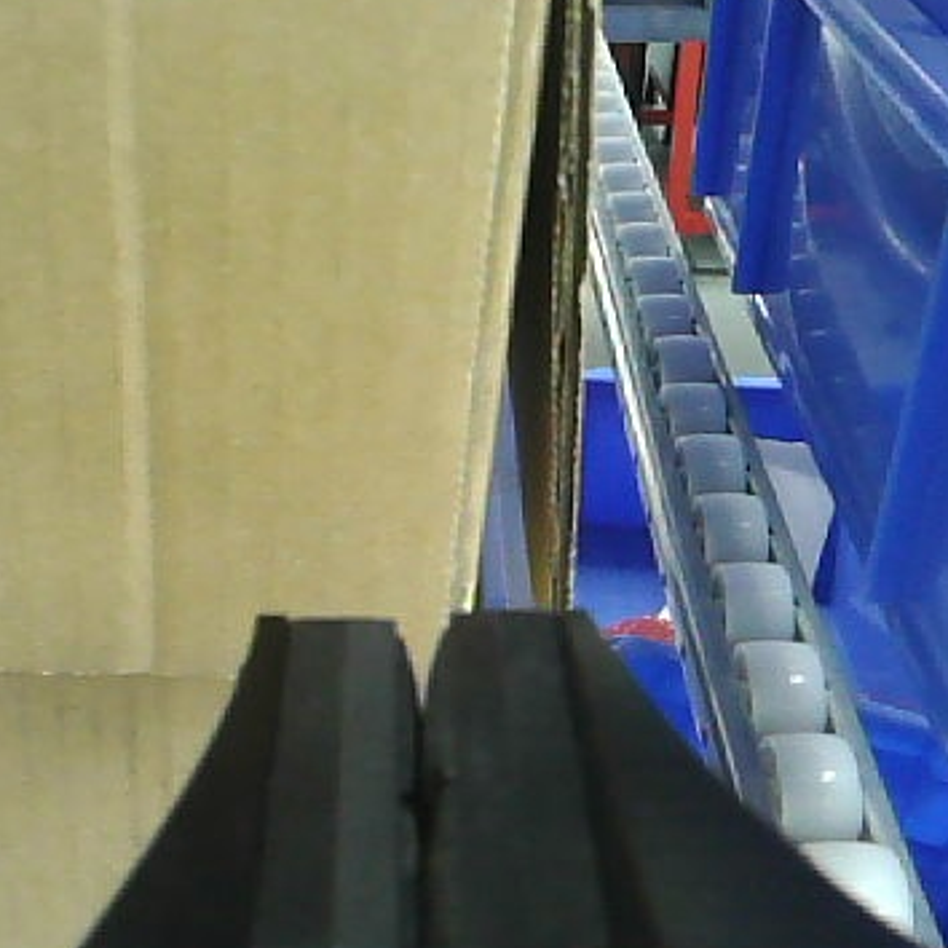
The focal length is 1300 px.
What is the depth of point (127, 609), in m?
0.201
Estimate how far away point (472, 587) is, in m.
0.200
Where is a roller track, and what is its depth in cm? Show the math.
Pixel: (729, 550)
Opposite edges: (656, 548), (776, 503)
Size in the image = √((776 - 656)² + (548 - 503)²) = 128 px
True size ≈ 4.6 cm
Depth = focal length × true size / size in the image = 1300 × 4.6 / 128 = 46.7 cm
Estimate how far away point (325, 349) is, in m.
0.179
